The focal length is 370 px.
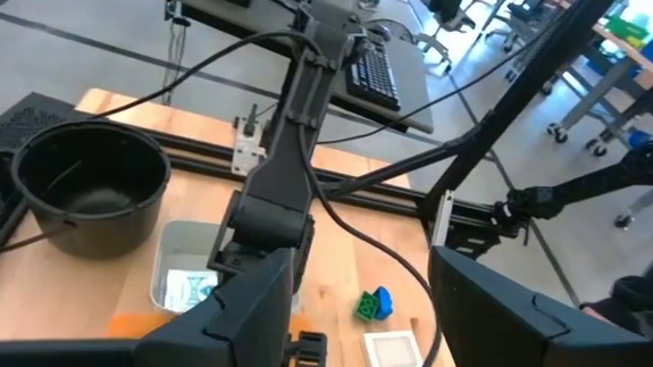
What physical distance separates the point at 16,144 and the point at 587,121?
5.201 m

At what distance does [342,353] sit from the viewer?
55.6 centimetres

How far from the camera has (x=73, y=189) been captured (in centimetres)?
55.0

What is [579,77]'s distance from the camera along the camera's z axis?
13.508 feet

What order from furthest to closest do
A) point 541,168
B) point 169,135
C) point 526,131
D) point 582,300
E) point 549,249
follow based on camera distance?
point 526,131 > point 541,168 > point 549,249 > point 582,300 > point 169,135

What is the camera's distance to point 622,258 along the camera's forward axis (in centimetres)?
271.1

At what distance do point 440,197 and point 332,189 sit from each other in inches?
9.46

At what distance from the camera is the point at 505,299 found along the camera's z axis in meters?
0.070

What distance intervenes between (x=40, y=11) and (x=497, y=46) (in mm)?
4752

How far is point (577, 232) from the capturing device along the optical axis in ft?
8.981

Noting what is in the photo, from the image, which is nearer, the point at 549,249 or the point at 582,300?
the point at 582,300

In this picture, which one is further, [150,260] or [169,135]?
[169,135]

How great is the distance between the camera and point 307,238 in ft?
1.111

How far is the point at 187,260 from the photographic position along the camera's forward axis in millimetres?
561

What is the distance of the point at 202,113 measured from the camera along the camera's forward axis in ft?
7.020

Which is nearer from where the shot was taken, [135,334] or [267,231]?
[267,231]

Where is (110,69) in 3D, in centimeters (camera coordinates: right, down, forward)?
(-124.6, -65.5, 212.4)

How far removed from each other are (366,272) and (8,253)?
54.5 cm

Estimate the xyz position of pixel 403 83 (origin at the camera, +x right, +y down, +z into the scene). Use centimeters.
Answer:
(24.1, -31.1, 115.8)

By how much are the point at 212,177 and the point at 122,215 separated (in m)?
0.273

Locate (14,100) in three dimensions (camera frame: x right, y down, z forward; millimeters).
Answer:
(-1464, -388, 1714)

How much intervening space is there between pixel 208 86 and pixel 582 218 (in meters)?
2.980

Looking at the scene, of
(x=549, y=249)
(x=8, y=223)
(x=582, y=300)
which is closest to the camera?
(x=8, y=223)
